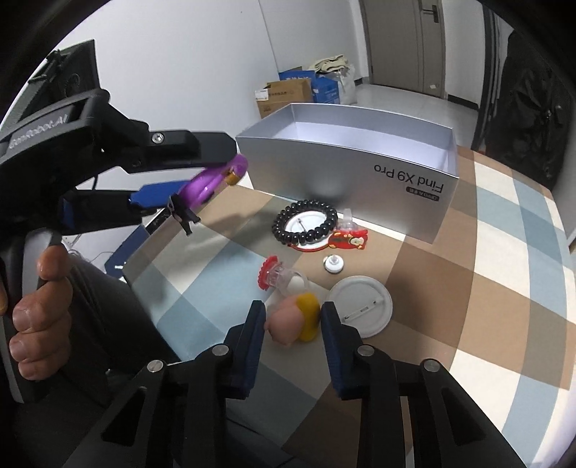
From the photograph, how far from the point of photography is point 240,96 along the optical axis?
3.025ft

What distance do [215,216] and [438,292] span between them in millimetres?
204

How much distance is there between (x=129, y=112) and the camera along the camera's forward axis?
55.1 cm

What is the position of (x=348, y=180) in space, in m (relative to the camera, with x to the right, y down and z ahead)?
(0.039, -0.050, 0.151)

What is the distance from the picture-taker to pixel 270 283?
0.456 ft

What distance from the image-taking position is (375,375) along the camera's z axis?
0.06 m

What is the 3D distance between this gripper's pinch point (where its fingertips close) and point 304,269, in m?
0.04

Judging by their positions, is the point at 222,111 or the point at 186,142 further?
the point at 222,111

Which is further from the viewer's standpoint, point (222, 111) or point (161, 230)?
point (222, 111)

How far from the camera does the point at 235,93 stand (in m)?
0.89

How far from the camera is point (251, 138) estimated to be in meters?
0.17

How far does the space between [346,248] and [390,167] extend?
65mm

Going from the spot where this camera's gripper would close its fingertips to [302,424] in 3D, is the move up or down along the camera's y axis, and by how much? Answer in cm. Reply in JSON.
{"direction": "down", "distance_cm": 5.8}

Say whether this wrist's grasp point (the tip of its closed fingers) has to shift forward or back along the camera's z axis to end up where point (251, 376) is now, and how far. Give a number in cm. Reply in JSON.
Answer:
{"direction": "back", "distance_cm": 5.8}

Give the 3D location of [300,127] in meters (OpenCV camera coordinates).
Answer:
(0.007, -0.148, 0.238)

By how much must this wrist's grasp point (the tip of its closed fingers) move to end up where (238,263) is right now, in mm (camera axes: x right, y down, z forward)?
(-44, -26, 39)

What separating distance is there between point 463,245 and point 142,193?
0.789 feet

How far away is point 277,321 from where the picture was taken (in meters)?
0.11

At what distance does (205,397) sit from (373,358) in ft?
0.19

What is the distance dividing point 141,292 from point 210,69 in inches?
41.64

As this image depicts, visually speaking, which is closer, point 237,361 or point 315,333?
point 237,361

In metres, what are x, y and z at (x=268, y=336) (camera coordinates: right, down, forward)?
(-0.016, 0.053, 0.129)

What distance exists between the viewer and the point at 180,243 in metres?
0.20

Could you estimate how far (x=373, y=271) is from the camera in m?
0.14

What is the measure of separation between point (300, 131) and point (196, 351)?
0.828 feet

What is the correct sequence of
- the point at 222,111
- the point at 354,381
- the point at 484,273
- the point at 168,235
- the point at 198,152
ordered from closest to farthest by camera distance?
the point at 354,381 → the point at 198,152 → the point at 484,273 → the point at 168,235 → the point at 222,111

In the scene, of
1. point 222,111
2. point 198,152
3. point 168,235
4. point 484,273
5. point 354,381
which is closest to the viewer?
point 354,381
